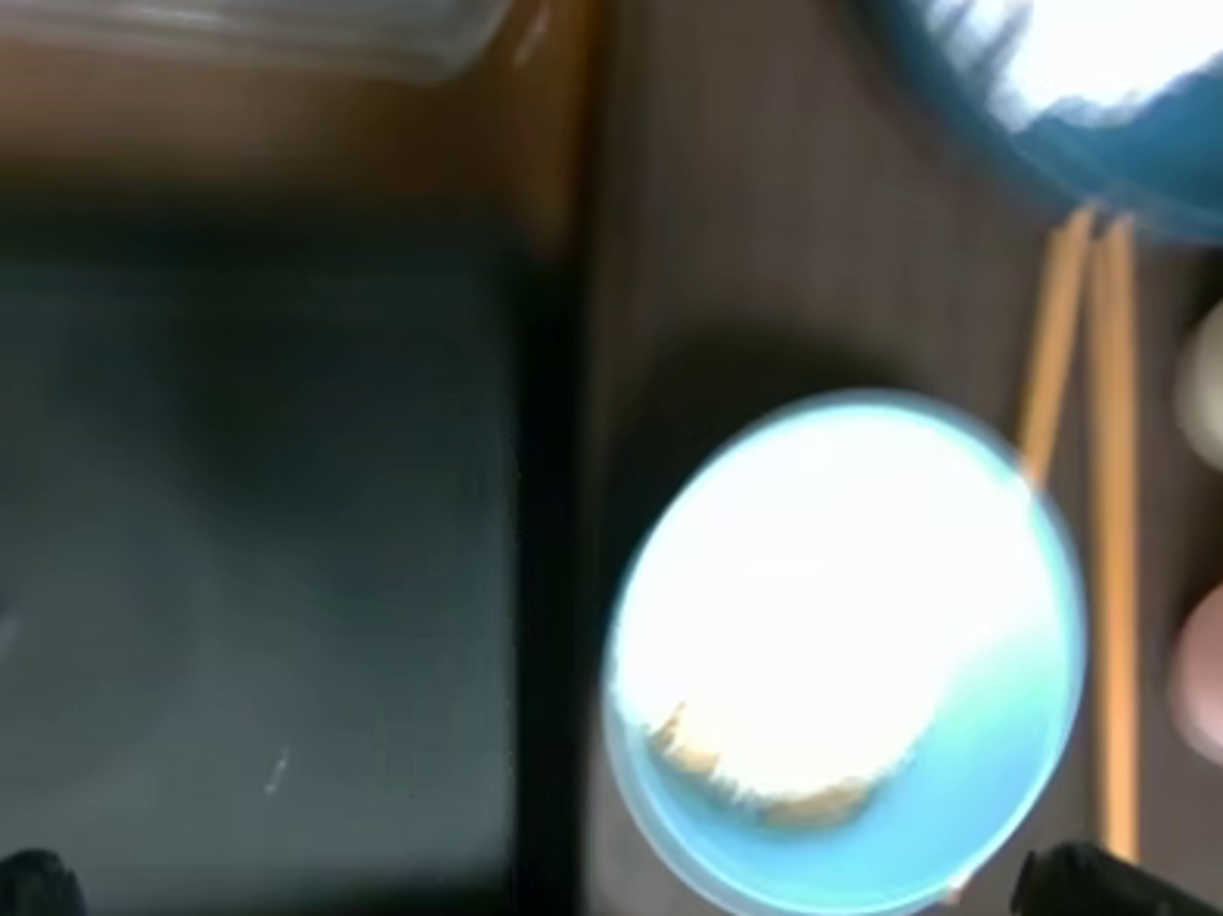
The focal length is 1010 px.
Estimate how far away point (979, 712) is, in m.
0.27
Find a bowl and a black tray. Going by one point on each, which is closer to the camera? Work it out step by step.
Bowl: at (858, 529), depth ≈ 28.2 cm
Black tray: at (57, 504), depth ≈ 23.6 cm
Depths: 23.6 < 28.2
Closer: black tray
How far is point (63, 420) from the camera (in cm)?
23.6
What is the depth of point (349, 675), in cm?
25.4
